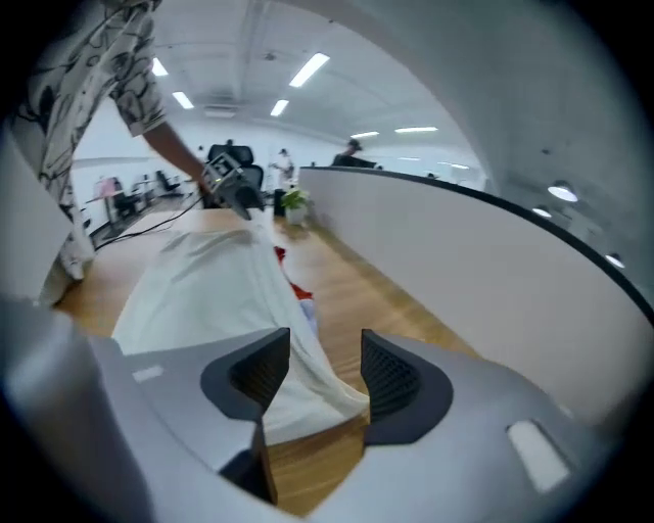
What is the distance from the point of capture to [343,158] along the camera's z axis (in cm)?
111.9

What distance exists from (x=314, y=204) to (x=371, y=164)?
0.805 meters

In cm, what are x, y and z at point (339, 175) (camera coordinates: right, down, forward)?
(4.5, -28.0, 50.3)

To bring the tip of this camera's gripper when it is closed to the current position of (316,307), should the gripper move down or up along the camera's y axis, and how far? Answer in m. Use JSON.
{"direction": "down", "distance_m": 0.034}

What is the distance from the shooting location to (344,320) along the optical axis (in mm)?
236

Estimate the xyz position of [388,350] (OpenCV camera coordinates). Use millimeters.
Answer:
(29, 44, 62)

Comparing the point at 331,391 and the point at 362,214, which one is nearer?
the point at 331,391

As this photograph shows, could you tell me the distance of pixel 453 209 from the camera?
0.743 ft

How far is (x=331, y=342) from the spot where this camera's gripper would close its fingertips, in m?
0.113

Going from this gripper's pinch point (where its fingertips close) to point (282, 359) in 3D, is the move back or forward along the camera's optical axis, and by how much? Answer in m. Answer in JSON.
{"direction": "back", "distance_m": 0.024}

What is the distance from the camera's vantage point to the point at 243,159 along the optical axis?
99.6 cm

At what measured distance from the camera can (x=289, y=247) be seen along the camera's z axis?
1.409 ft

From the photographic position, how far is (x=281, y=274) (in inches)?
11.71

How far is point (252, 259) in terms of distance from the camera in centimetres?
31.8

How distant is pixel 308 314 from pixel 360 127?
22.031ft

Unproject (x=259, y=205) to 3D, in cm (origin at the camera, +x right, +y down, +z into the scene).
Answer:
(-20.0, -14.6, 42.3)

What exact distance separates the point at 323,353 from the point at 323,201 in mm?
566

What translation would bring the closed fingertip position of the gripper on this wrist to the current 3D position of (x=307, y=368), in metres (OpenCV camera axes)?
(-0.015, 0.074, 0.045)

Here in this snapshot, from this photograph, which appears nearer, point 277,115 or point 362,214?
point 362,214

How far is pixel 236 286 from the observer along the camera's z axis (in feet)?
0.797

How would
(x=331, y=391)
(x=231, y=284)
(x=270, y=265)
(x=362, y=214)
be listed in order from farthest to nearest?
1. (x=362, y=214)
2. (x=270, y=265)
3. (x=231, y=284)
4. (x=331, y=391)

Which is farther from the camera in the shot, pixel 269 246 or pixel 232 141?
pixel 232 141

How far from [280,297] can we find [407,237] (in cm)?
28.7

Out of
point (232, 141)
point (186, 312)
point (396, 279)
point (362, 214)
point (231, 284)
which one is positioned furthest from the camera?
point (232, 141)

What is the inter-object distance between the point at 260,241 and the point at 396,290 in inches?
14.28

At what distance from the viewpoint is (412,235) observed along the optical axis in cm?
30.8

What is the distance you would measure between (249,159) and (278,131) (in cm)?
511.4
